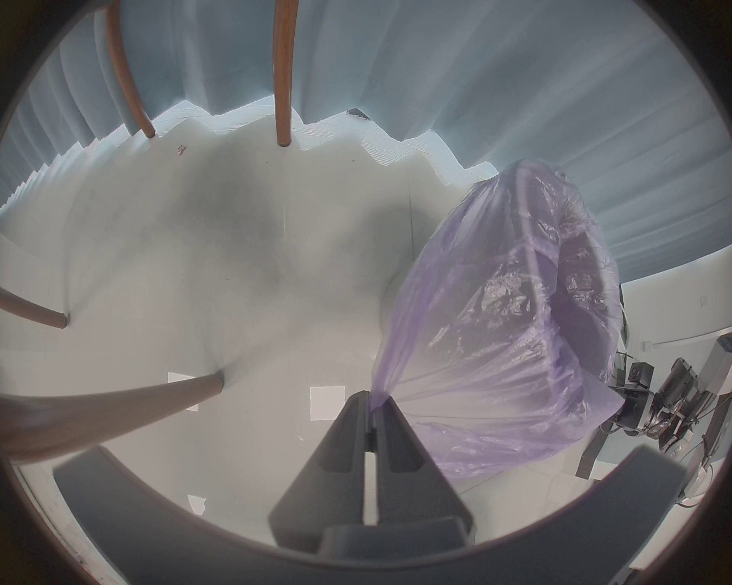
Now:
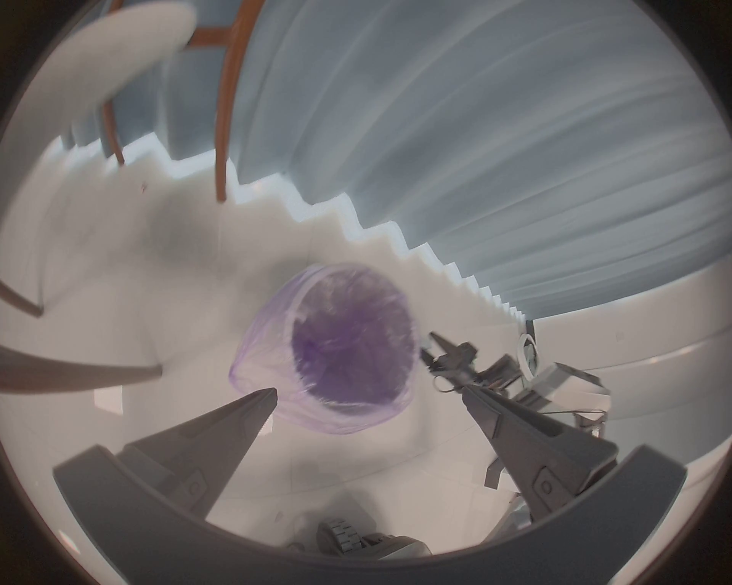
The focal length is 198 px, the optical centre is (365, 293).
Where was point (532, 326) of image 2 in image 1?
[621, 292]
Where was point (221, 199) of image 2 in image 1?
[284, 143]
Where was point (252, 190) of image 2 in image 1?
[319, 132]
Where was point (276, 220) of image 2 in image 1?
[358, 164]
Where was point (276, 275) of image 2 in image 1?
[374, 229]
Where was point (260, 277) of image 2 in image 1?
[353, 233]
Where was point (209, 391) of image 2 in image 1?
[295, 402]
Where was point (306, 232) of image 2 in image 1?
[398, 176]
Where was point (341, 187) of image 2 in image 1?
[429, 120]
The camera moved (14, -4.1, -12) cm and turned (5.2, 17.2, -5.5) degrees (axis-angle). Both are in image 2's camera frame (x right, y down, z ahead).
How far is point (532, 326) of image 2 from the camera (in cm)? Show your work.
Same point in image 1: (621, 292)
Lens distortion: too large to triangulate
Depth ≈ 161.5 cm
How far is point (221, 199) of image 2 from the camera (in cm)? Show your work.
Same point in image 1: (284, 143)
Lens distortion: too large to triangulate
Depth ≈ 39.7 cm
